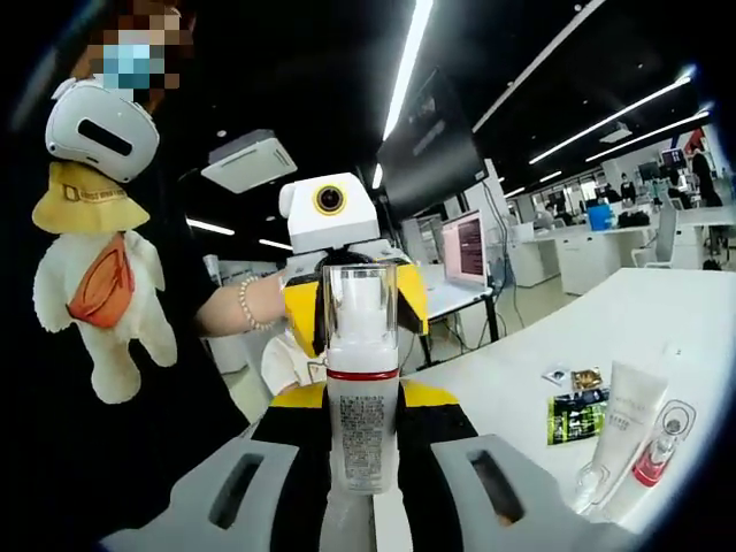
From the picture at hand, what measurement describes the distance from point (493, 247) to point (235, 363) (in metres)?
4.63

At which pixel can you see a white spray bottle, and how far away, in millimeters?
(362,426), 84 millimeters

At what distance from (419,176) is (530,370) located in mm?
668

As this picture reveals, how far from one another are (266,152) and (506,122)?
3628mm

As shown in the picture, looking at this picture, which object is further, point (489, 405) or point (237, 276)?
point (237, 276)

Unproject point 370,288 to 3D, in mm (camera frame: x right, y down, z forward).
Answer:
(2, 4, 86)

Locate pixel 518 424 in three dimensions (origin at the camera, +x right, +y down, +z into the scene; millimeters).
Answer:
(244, 236, 275)

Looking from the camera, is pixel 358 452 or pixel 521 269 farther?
pixel 521 269

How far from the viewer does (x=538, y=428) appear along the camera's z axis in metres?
0.24

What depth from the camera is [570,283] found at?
2.07 metres

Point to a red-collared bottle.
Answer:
(658,446)

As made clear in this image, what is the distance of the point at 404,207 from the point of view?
3.051 ft

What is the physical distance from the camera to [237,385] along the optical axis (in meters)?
2.62

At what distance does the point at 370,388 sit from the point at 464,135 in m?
0.62

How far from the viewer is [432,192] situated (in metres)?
0.71

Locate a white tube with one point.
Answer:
[615,443]

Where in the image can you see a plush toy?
[98,276]

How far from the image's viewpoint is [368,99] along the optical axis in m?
2.20

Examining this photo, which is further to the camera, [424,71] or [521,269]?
[521,269]

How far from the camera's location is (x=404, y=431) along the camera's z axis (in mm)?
66

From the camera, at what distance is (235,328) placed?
338 millimetres
